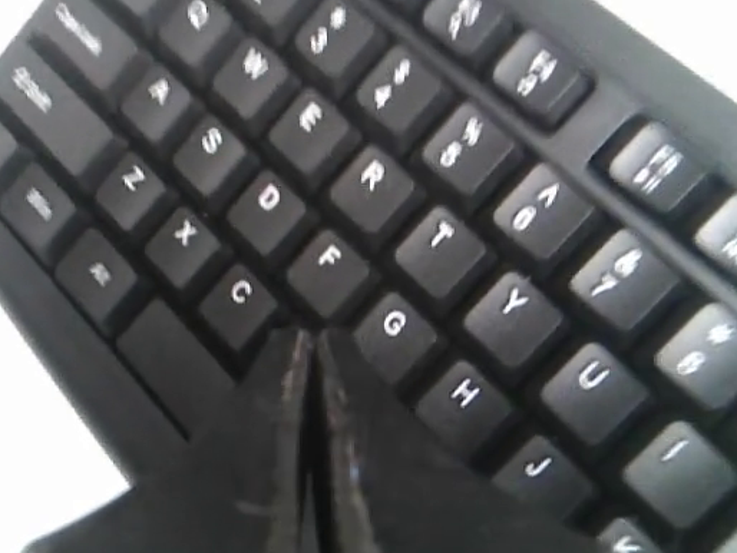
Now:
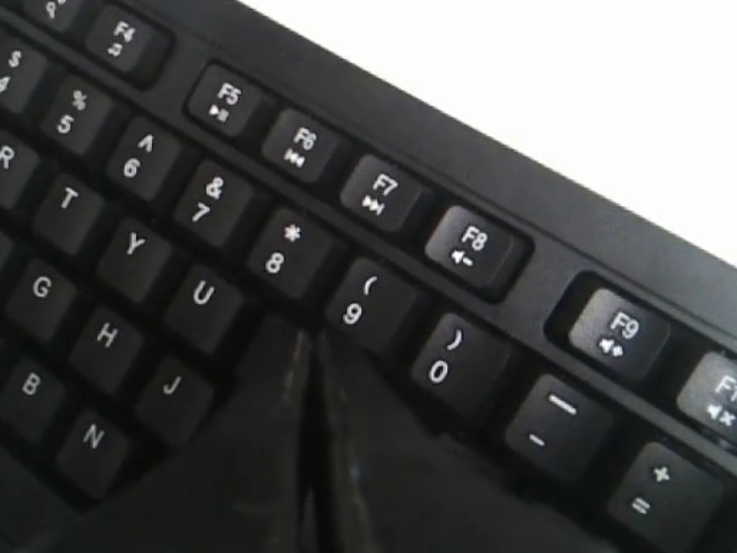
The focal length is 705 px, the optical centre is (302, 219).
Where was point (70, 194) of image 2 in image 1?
[445, 231]
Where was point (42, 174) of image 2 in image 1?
[412, 202]
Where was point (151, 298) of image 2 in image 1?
[527, 365]
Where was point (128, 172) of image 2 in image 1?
[519, 222]
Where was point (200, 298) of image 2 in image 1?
[589, 379]
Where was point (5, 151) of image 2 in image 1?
[372, 169]
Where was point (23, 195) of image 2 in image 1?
[388, 221]
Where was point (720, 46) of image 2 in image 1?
out of view
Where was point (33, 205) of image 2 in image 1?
[394, 233]
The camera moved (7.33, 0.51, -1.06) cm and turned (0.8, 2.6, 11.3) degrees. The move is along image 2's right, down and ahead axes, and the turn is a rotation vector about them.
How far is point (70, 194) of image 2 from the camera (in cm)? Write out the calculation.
Same point in image 1: (445, 231)
Lens distortion: small
With the camera's turn undone = (445, 231) rotated by (-0.8, -2.6, -11.3) degrees = (413, 216)
Parallax in x = 413 - 70 = 343 px
Pixels from centre = 413 - 302 = 111 px
Depth = (focal length * move right - pixels from centre * move ahead) / parallax = (705 * 7.33 - 111 * (-1.06)) / 343 = (5167.65 - (-117.66)) / 343 = 5285.31 / 343 = 15.4 cm
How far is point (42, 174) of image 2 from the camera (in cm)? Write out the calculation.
Same point in image 1: (412, 202)
Lens distortion: small
With the camera's turn undone = (412, 202) rotated by (-0.8, -2.6, -11.3) degrees = (375, 194)
Parallax in x = 375 - 42 = 333 px
Pixels from centre = 375 - 302 = 73 px
Depth = (focal length * move right - pixels from centre * move ahead) / parallax = (705 * 7.33 - 73 * (-1.06)) / 333 = (5167.65 - (-77.38)) / 333 = 5245.03 / 333 = 15.8 cm
